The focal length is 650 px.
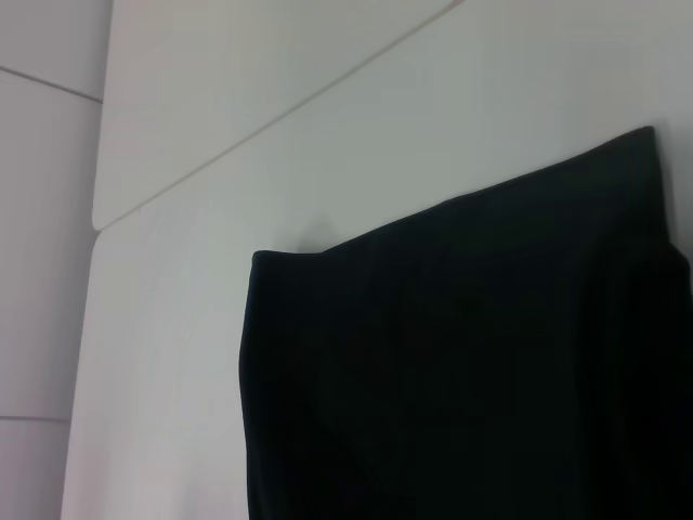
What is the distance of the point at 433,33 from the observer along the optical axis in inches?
14.76

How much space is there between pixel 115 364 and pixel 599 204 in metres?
0.529

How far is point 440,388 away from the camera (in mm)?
315

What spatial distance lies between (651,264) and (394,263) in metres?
0.141

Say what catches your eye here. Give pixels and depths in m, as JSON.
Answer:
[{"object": "shirt", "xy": [465, 368], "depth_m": 0.306}]

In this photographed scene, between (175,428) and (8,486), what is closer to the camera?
(175,428)

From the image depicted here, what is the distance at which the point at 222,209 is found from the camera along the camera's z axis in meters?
0.537

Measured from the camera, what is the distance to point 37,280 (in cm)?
77.2

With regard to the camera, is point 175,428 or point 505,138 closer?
point 505,138

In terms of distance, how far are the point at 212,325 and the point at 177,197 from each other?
0.155 m

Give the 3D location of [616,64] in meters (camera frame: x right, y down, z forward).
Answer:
(0.111, -0.083, 0.280)

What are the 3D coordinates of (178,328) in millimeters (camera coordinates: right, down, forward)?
(-150, 58, 562)

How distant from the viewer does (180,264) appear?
0.582m

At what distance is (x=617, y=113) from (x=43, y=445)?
0.718 m

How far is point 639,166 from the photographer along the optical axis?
0.258m

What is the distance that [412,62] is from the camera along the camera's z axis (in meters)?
0.385

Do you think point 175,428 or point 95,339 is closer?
point 175,428

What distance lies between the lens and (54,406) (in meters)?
0.767
